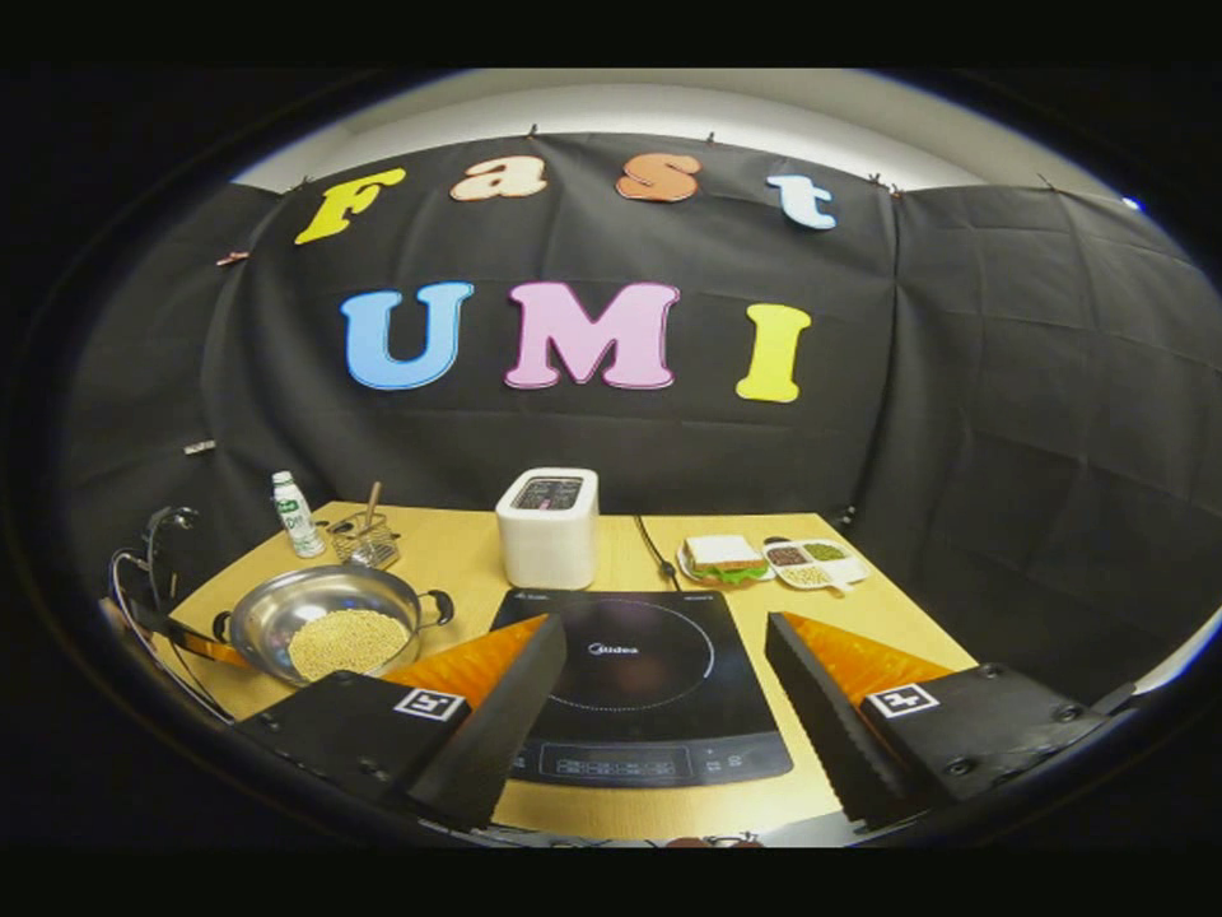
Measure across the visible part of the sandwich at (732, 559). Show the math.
Real span ≈ 11.6 cm
Edge pixels: (684, 559), (765, 559)
Span in the image = 765 - 684 = 81 px
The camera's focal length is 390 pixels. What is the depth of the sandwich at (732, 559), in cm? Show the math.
Distance from the camera = focal length * real span / span in the image = 390 * 11.6 / 81 = 55.9 cm
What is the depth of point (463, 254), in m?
0.62
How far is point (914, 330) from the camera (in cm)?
73.7
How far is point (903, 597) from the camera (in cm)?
47.1
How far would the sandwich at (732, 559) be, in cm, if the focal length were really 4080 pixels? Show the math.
Distance from the camera = focal length * real span / span in the image = 4080 * 11.6 / 81 = 584.3 cm
